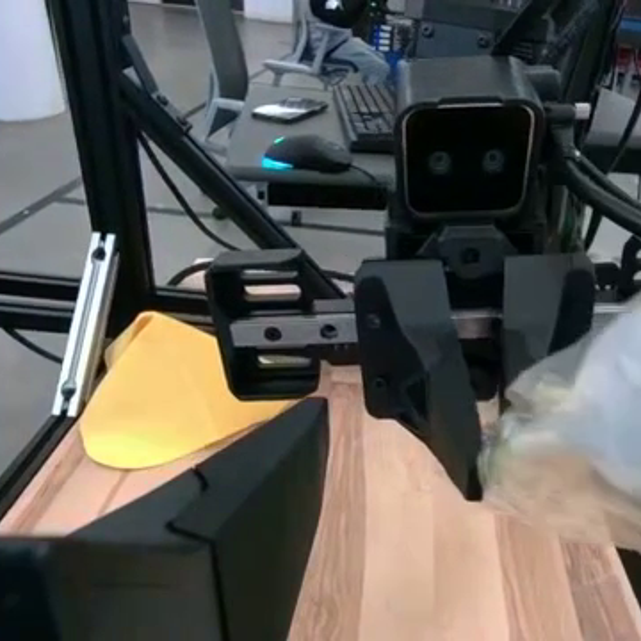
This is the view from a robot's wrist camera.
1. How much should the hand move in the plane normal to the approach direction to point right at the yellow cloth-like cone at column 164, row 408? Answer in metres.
left: 0.189, down: 0.154
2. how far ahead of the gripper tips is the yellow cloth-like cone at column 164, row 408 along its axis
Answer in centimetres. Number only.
28.2
